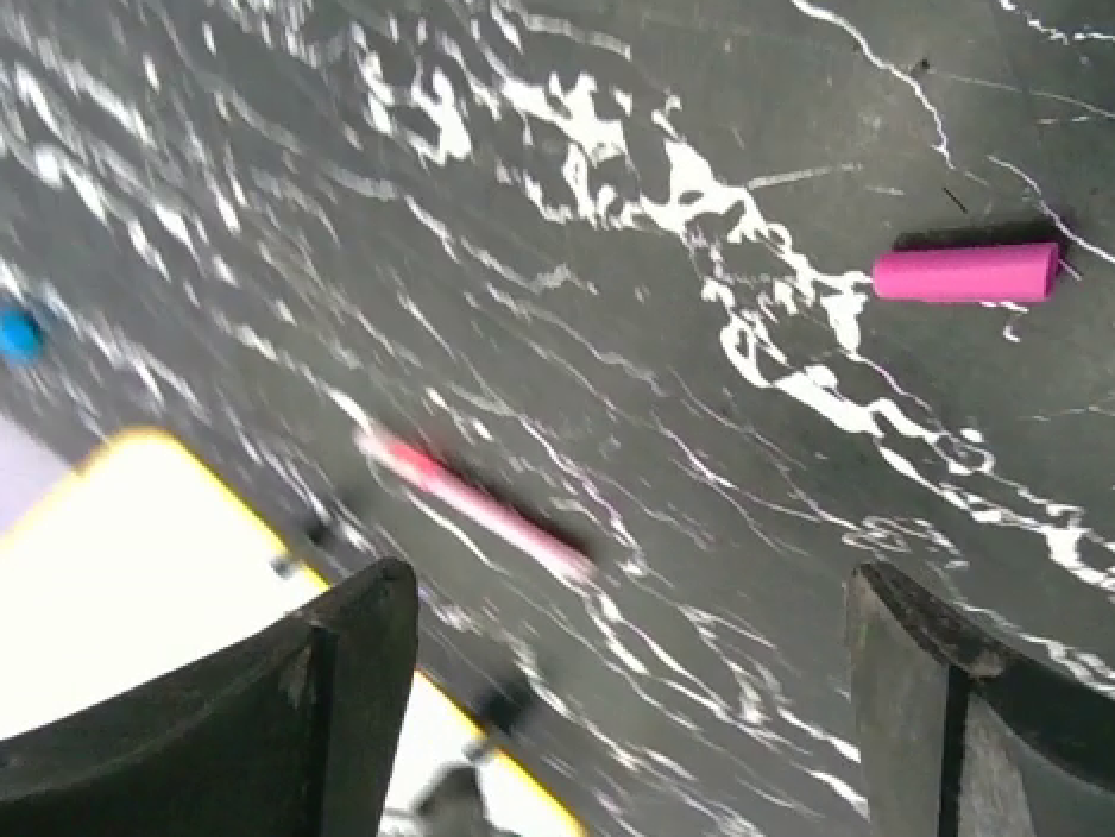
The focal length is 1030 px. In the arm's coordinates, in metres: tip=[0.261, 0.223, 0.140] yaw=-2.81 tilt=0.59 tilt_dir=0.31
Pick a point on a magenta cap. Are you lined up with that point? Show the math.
Magenta cap: at (1004, 274)
Where the gripper would land: (967, 174)
Gap right in the picture ≈ 0.015 m
Gap up in the picture ≈ -0.014 m
Picture right, in the arm's axes = (cos(yaw), sin(yaw)) = (cos(-2.81), sin(-2.81)) = (-0.946, -0.326)
Picture up, in the arm's axes = (-sin(yaw), cos(yaw)) = (0.326, -0.946)
Move = gap right × picture right + gap up × picture up = 0.015 × (-0.946, -0.326) + (-0.014) × (0.326, -0.946) = (-0.019, 0.008) m
New position = tip + move = (0.261, 0.223) + (-0.019, 0.008) = (0.242, 0.231) m
Distance to move = √((-0.019)² + 0.008²) = 0.021 m
Lined up (within 0.02 m)? 0.021 ≥ 0.02, so no
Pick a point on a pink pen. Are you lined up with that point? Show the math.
Pink pen: at (388, 452)
Where the gripper would land: (967, 174)
Gap right in the picture ≈ -0.214 m
Gap up in the picture ≈ -0.213 m
Picture right, in the arm's axes = (cos(yaw), sin(yaw)) = (cos(-2.81), sin(-2.81)) = (-0.946, -0.326)
Picture up, in the arm's axes = (-sin(yaw), cos(yaw)) = (0.326, -0.946)
Move = gap right × picture right + gap up × picture up = -0.214 × (-0.946, -0.326) + (-0.213) × (0.326, -0.946) = (0.133, 0.271) m
New position = tip + move = (0.261, 0.223) + (0.133, 0.271) = (0.394, 0.494) m
Distance to move = √(0.133² + 0.271²) = 0.302 m
Lined up (within 0.02 m)? 0.302 ≥ 0.02, so no
